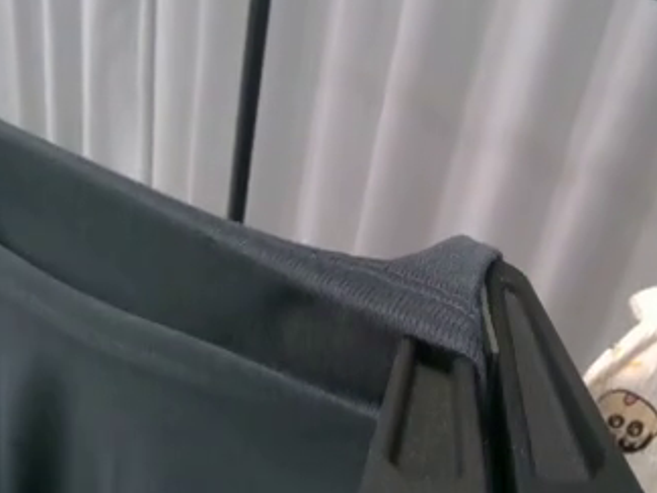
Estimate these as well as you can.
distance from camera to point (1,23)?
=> 215.9 cm
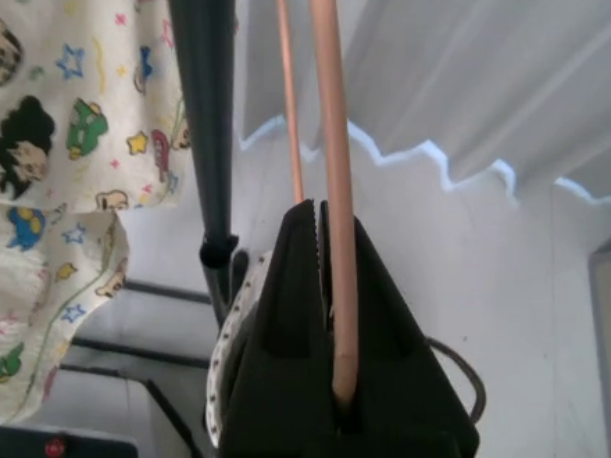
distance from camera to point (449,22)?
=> 82.3 cm
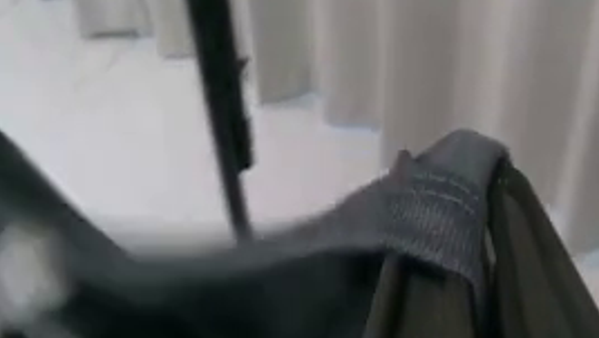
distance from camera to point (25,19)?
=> 205.5 cm
